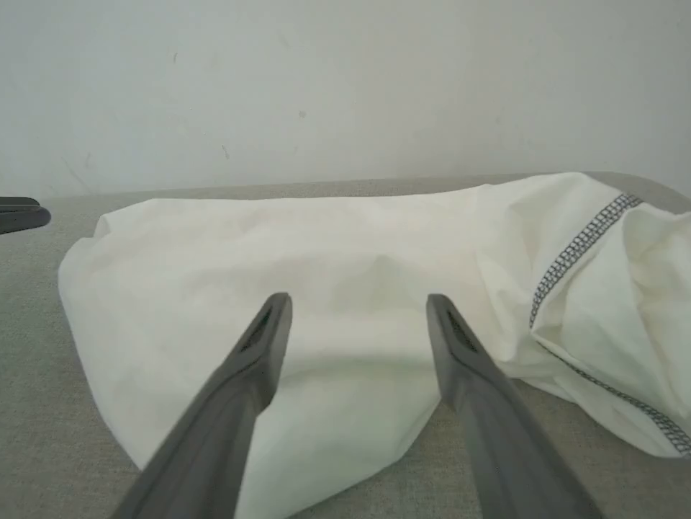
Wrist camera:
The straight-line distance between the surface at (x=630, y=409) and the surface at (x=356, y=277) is 0.13 m.
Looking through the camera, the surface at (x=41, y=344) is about 0.22 m away.
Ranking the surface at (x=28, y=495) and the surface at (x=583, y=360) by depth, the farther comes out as the surface at (x=28, y=495).
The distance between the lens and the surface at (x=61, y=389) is 0.20 m.
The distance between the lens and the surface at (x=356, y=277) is 0.17 m.
